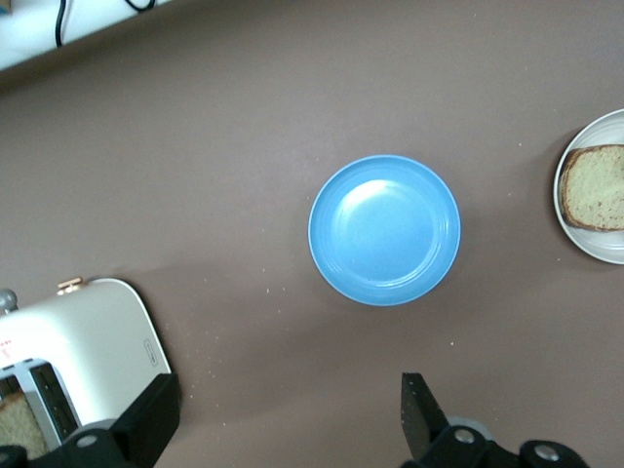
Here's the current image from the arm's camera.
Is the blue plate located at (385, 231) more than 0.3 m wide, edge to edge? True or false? false
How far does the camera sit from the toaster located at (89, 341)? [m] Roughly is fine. 0.41 m.
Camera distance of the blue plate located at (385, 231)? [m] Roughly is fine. Maybe 0.51 m.
